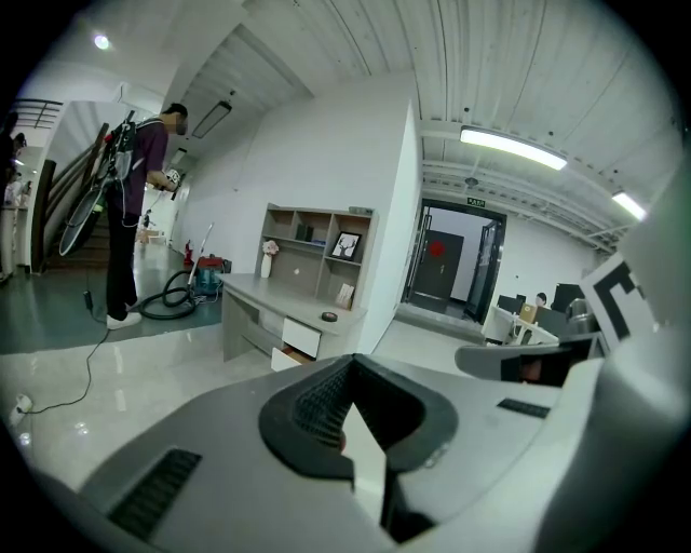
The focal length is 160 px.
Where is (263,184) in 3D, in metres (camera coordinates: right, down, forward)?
(-0.873, -0.945, 1.449)

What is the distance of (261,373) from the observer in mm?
1078

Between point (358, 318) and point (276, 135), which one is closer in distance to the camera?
point (358, 318)

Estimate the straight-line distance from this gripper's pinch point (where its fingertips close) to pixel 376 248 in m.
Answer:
0.93

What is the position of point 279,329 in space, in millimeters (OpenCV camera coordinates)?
(-546, 428, 1192)

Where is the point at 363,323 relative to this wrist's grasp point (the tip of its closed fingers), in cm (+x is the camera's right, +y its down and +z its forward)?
(8.7, 25.9, 92.5)

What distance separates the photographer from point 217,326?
3.576ft

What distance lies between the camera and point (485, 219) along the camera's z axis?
326.0 centimetres

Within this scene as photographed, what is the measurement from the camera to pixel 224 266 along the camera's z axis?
1.64 metres

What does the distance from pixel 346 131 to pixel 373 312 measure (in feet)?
4.78

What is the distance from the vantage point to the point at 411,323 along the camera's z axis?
3.09 m

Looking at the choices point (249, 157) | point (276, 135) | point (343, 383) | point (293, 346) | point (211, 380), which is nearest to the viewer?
point (343, 383)

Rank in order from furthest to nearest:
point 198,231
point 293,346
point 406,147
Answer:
point 198,231 → point 406,147 → point 293,346

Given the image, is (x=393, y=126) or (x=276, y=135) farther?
(x=276, y=135)

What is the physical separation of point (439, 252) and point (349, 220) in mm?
3535

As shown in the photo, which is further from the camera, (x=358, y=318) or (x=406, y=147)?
(x=406, y=147)

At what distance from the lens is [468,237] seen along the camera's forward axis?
347.7 centimetres

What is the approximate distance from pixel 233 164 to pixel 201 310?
79.75 inches

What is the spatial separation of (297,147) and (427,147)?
1.90 metres

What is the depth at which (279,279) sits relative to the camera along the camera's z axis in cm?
129.8

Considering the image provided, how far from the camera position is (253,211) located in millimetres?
1512

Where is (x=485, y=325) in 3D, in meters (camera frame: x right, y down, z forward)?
(2.766, 1.017, 2.672)

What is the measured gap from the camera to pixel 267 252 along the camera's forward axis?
1180mm

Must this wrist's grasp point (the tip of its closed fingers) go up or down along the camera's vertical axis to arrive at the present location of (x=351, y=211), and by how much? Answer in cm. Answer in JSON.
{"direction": "up", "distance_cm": 44.9}

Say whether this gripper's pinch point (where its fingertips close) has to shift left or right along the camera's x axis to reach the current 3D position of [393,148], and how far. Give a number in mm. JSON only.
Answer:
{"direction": "right", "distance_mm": 297}

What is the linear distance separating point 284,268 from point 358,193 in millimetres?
810

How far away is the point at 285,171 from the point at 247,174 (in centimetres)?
73.2
